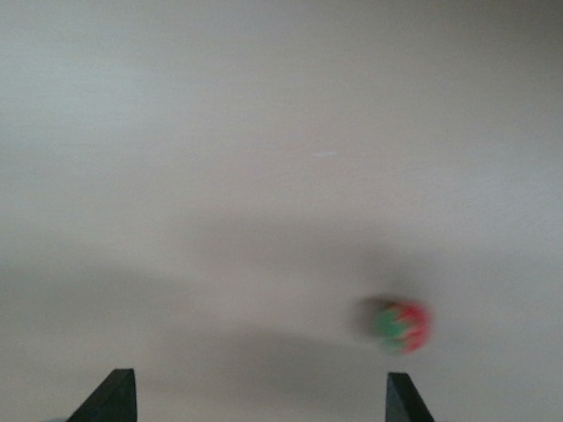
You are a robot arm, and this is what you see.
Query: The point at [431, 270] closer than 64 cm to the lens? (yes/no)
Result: yes
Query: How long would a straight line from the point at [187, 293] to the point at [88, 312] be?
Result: ~6.0 cm
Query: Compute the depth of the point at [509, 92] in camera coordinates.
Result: ~26.2 cm
